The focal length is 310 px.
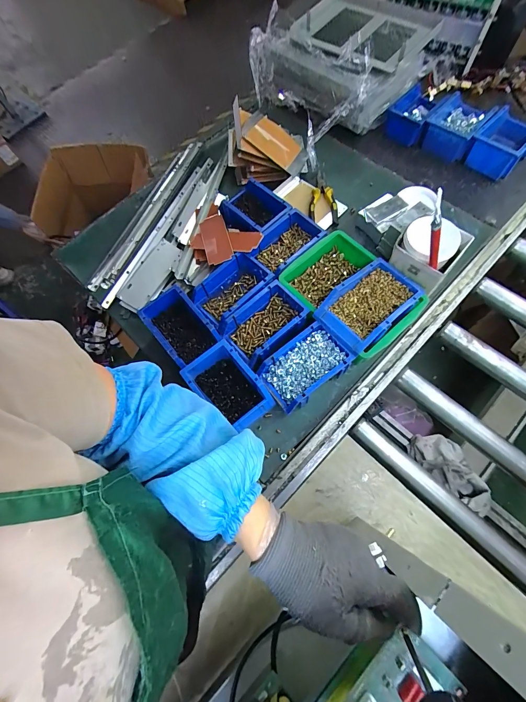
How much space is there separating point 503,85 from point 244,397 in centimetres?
108.7

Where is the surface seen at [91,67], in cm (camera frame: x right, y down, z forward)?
(-85.9, -141.9, 153.0)

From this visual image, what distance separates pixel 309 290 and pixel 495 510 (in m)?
0.70

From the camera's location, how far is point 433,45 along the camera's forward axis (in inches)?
31.83

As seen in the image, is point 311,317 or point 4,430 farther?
point 311,317

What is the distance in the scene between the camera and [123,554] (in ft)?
0.63

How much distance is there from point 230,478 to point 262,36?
3.278 ft

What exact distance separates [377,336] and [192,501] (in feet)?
1.35

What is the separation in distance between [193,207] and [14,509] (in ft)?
2.42

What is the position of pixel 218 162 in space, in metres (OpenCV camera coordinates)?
(-0.113, -0.483, 0.783)

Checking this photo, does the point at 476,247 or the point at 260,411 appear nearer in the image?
the point at 260,411

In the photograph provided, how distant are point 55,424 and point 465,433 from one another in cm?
66.1

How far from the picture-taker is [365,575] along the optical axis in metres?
0.23

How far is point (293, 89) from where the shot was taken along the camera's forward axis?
0.77m

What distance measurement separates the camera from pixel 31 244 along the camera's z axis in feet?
4.86

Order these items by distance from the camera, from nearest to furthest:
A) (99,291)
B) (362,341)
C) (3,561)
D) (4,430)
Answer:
1. (3,561)
2. (4,430)
3. (362,341)
4. (99,291)

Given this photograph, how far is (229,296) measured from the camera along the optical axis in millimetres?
672

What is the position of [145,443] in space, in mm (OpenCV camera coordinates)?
(-100, 79, 262)

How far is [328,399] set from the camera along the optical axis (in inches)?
23.38

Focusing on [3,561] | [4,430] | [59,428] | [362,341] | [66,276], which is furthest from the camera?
[66,276]

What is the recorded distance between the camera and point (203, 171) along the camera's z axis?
31.11 inches

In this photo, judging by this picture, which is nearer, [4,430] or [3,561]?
[3,561]

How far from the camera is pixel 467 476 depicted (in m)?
0.68
